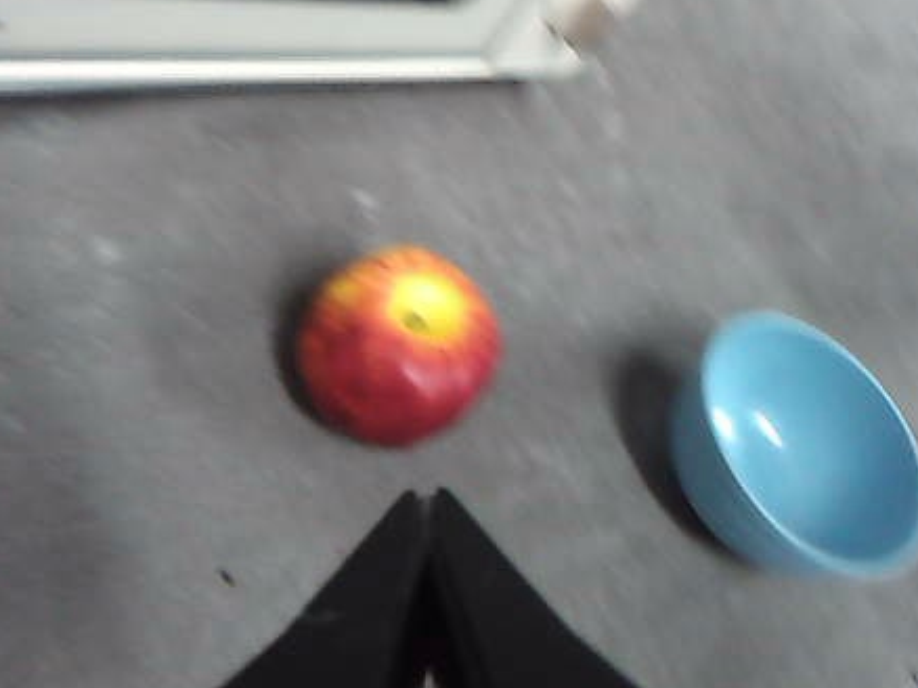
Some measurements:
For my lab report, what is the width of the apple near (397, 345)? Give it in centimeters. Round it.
about 8 centimeters

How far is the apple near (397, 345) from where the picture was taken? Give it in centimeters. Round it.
about 35 centimeters

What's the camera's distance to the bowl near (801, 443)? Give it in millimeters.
about 474 millimeters

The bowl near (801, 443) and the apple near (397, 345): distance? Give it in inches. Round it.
about 9 inches

